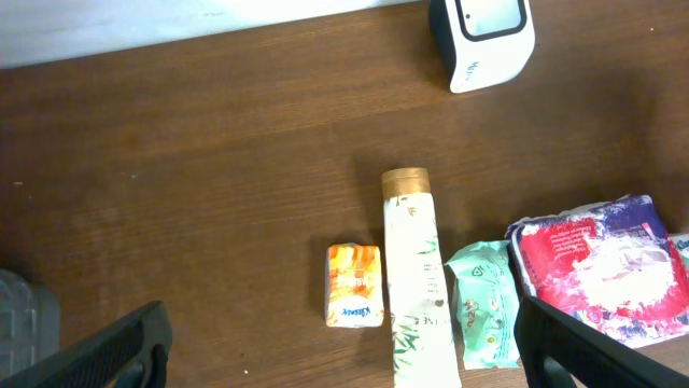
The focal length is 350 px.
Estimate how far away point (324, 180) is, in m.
0.392
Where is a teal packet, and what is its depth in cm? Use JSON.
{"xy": [484, 305], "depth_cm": 31.4}
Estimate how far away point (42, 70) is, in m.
0.422
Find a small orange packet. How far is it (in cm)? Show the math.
Pixel: (355, 308)
Edges: (354, 245), (354, 327)
Size in pixels = 327 - 245 = 82 px
Actual size ≈ 7.8 cm
Distance from the camera = focal length · actual size / size in pixels = 350 · 7.8 / 82 = 33.3 cm
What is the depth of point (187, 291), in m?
0.359
